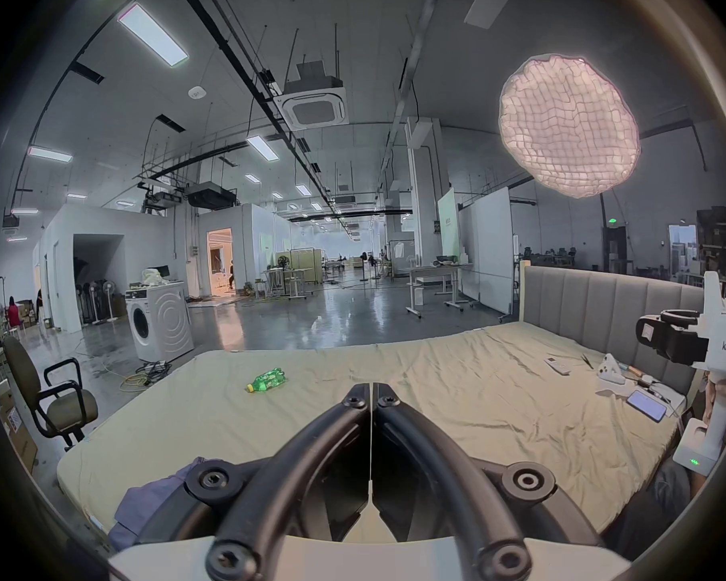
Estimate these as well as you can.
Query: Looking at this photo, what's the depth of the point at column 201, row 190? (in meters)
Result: 5.154 m
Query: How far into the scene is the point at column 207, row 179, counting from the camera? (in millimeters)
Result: 5886 mm
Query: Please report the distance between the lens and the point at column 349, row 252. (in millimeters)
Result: 7397 mm
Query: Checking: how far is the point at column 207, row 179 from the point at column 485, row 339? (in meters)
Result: 8.567 m
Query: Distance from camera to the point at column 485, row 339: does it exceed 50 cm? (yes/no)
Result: yes
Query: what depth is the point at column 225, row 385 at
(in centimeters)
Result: 78.2 cm
